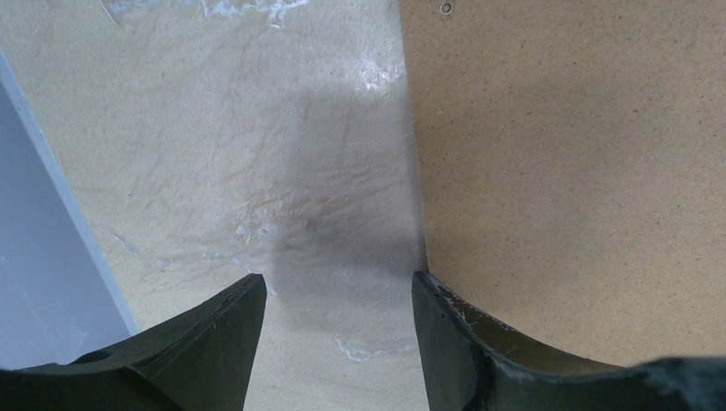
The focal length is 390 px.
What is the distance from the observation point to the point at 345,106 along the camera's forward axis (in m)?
0.13

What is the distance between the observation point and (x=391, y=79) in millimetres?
125

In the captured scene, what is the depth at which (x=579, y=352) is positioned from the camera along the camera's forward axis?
14.9 centimetres

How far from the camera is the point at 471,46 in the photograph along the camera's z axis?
4.61 inches

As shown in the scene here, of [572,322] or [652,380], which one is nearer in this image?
[652,380]

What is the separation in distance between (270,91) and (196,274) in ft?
0.29

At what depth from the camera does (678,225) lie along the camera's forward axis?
0.12 metres

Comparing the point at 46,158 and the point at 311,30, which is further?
the point at 46,158

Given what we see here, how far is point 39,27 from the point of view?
0.461 ft

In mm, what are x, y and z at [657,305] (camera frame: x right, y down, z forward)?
(104, 35, 137)

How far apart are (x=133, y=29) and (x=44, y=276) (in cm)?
13.8

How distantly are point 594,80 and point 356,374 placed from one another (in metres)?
0.15

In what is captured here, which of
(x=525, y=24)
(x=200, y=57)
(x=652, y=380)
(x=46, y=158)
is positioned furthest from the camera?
(x=46, y=158)

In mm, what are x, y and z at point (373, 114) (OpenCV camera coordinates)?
(3, -30, 130)

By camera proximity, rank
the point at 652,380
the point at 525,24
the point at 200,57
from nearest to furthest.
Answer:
the point at 652,380 < the point at 525,24 < the point at 200,57

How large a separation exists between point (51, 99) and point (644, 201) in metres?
0.22

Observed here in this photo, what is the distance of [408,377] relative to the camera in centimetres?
17.1

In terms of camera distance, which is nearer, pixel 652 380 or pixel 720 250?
pixel 652 380

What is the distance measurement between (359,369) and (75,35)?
17.2cm

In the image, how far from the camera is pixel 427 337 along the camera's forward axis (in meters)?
0.12

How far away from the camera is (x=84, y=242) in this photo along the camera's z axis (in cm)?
17.4

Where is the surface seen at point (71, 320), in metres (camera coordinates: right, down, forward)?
(-0.154, 0.061, 0.203)

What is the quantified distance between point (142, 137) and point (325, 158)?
0.07 metres
